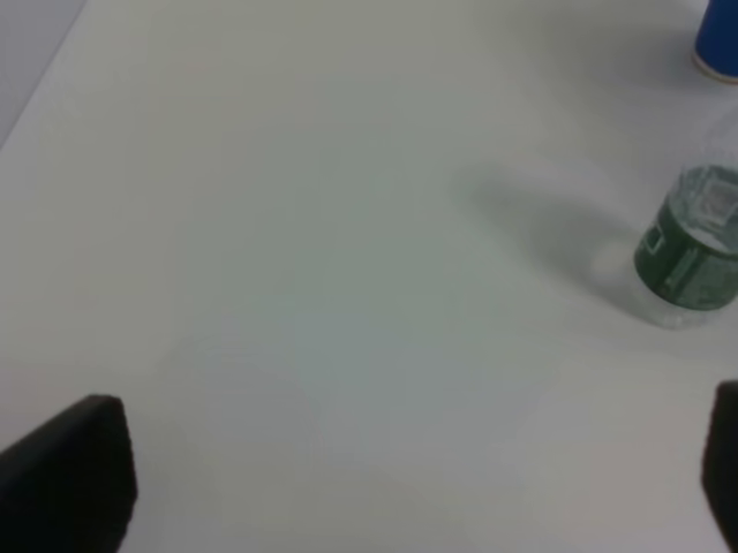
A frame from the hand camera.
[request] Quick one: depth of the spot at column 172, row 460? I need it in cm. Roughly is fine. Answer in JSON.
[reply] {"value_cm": 31}
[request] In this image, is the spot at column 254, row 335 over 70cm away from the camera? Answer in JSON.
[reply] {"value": false}
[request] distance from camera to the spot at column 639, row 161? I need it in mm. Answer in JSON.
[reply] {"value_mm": 442}
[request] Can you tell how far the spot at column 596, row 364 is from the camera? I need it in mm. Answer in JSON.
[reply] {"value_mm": 354}
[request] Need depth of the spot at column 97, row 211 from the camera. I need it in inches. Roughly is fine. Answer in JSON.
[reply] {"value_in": 16}
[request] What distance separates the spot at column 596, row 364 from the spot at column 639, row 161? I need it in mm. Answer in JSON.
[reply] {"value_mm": 156}
